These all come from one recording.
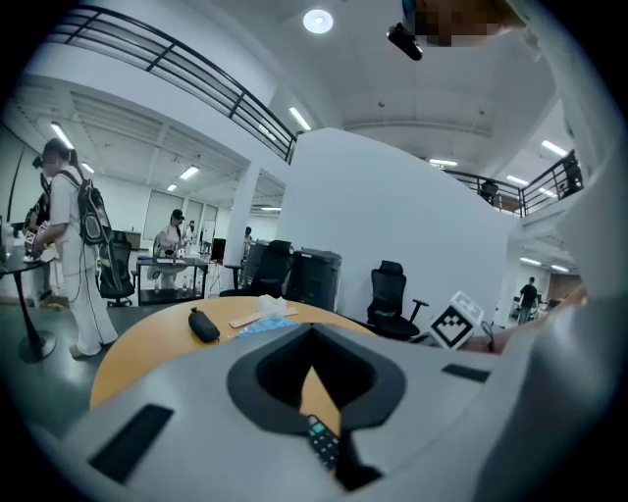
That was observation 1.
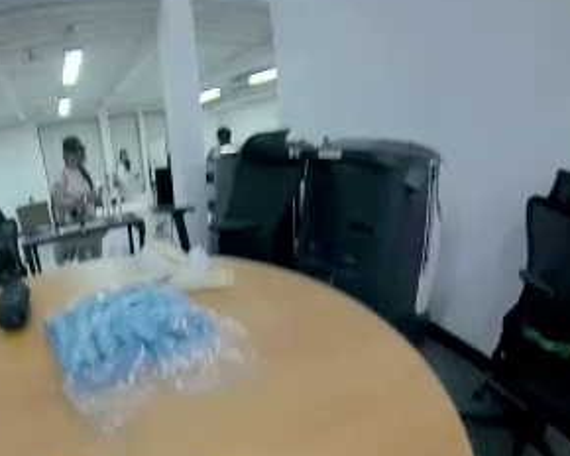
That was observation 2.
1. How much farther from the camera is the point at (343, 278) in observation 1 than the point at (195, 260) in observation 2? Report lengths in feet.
5.2 feet
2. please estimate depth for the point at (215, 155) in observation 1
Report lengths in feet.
7.7 feet
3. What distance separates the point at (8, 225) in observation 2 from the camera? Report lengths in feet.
6.3 feet
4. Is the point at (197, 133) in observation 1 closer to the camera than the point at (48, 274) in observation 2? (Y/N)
N
